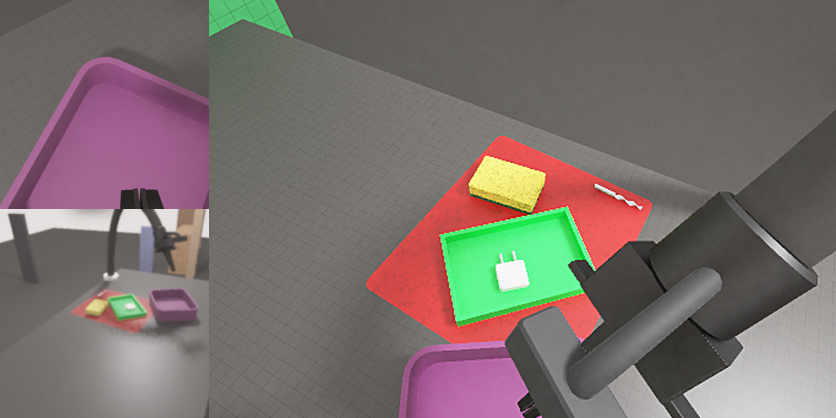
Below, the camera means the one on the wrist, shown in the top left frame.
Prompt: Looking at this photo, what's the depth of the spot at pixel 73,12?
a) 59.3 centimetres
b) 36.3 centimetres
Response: b)

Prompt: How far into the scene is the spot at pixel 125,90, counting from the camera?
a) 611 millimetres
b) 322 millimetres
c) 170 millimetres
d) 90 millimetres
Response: b)

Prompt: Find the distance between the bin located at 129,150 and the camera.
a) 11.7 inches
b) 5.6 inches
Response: a)

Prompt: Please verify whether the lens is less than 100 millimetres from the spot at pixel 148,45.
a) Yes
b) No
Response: b)

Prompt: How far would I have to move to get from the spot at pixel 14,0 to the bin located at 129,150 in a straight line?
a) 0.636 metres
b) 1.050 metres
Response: b)

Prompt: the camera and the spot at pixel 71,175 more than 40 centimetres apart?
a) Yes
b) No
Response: b)

